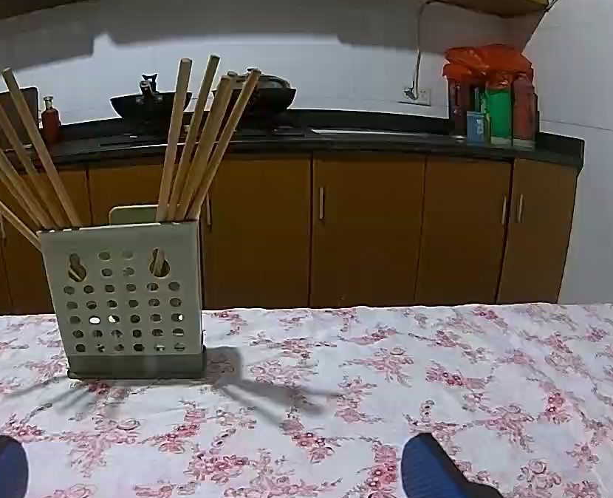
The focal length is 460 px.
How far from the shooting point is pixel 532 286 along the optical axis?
180.6 centimetres

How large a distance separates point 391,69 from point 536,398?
76.21 inches

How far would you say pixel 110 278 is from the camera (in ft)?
1.125

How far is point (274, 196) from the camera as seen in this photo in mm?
1537

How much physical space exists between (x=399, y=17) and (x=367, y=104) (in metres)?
0.485

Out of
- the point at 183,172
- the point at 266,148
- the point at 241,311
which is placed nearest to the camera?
the point at 183,172

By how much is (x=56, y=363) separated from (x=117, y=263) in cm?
14.2

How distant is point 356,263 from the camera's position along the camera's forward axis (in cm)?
165.3

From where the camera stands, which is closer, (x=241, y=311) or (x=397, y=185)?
(x=241, y=311)

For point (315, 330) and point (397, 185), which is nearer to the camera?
point (315, 330)

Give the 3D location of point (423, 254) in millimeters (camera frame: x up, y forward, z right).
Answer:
(-12, 1685, 444)

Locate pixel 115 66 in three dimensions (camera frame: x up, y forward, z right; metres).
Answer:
(0.861, 1.819, -0.815)

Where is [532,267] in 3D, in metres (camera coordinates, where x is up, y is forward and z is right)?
(-0.047, 1.780, 0.974)

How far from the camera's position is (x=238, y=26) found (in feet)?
6.142

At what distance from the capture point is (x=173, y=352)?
377 mm

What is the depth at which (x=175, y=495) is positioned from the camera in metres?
0.248

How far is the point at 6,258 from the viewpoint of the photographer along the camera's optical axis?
1417 mm

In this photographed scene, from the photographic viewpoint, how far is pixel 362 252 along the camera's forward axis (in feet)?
5.398

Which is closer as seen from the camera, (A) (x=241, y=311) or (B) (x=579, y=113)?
(A) (x=241, y=311)

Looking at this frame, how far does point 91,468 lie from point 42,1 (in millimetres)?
2084

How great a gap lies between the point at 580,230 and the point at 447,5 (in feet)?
4.000

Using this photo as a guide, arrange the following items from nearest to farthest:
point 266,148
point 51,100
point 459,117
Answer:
point 266,148 → point 51,100 → point 459,117

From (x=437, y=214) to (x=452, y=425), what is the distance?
138.8 centimetres
